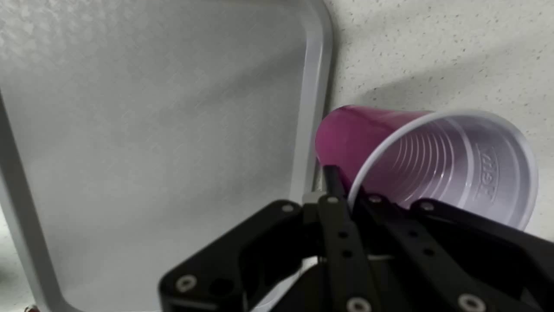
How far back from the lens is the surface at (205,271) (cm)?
8.8cm
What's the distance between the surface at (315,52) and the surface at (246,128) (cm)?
9.7cm
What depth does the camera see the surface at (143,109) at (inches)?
11.5in
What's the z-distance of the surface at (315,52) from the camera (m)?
0.278m
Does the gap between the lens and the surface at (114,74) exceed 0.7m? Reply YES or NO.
NO
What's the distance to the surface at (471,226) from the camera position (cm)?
10.8cm
